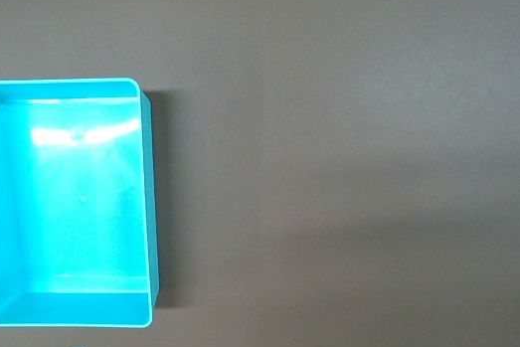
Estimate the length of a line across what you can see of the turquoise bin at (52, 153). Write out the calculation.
Physical size ≈ 32.4 cm
Edge pixels: (46, 80), (58, 325)
Size in pixels = √((58 - 46)² + (325 - 80)²) = 245 px
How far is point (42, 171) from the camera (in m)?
0.583
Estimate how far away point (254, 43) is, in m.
0.537
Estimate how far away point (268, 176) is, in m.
0.577
